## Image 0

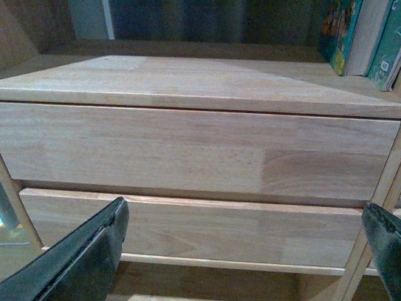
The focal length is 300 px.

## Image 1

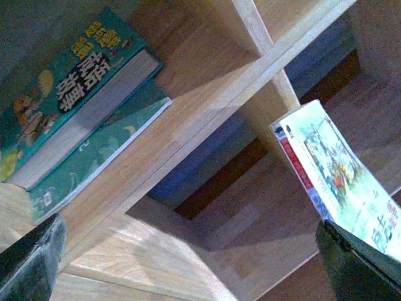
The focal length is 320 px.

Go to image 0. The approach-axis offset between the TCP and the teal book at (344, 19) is 40.3 centimetres.
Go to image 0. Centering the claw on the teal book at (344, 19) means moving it 18.3 centimetres to the right and 1.7 centimetres up.
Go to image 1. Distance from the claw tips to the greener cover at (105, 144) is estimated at 29.7 centimetres.
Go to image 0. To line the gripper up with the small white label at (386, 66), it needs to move 21.7 centimetres to the right.
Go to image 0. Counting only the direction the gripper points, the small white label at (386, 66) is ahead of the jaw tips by 31.7 centimetres.
